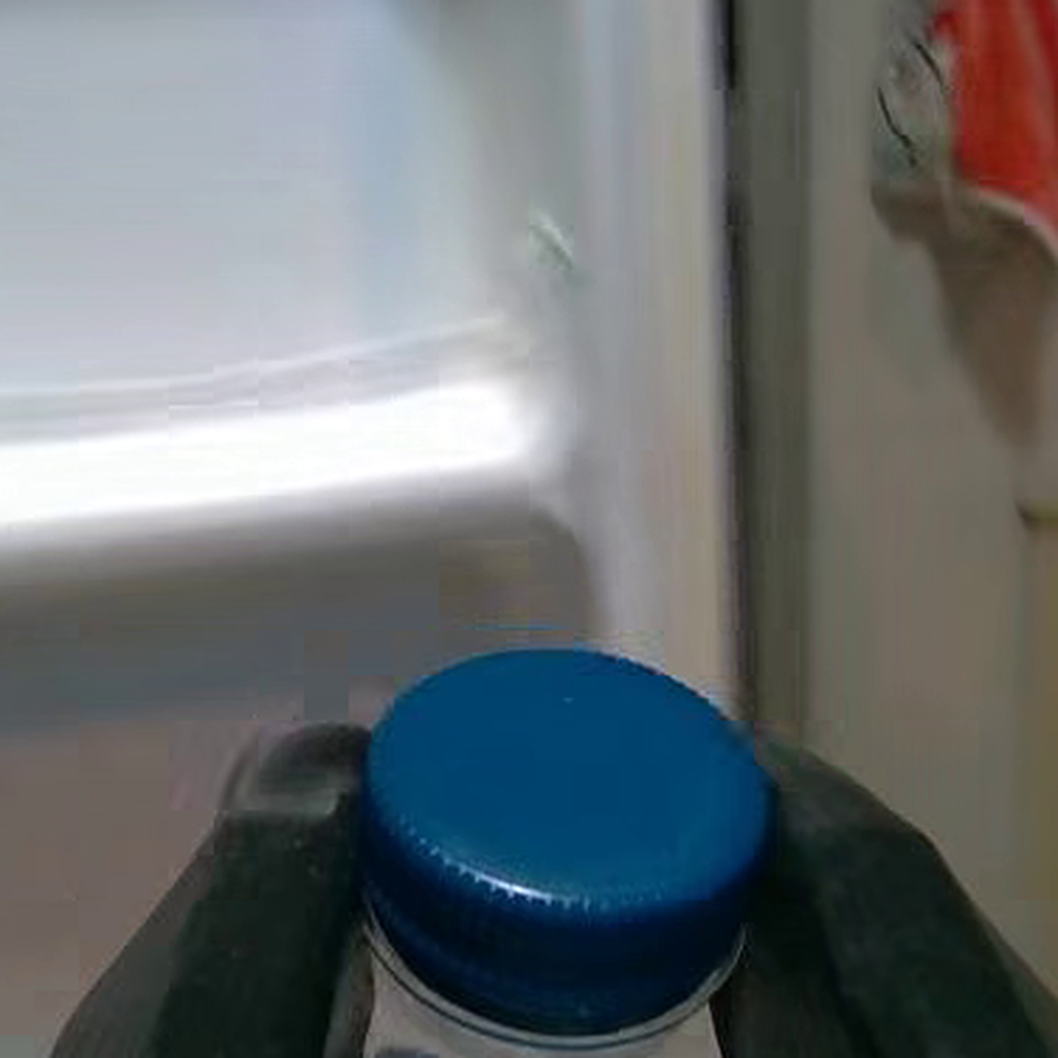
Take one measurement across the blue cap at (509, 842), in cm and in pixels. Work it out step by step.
Real size ≈ 2.6 cm
Edges: (364, 842), (761, 842)
Apparent size = 761 − 364 = 397 px
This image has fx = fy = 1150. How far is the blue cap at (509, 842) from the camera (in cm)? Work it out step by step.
Depth = focal length × real size ÷ apparent size = 1150 × 2.6 ÷ 397 = 7.5 cm
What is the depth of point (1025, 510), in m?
1.017
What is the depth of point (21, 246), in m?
0.283
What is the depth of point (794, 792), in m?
0.080
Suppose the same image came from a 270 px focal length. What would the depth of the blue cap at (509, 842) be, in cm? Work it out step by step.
Depth = focal length × real size ÷ apparent size = 270 × 2.6 ÷ 397 = 1.8 cm
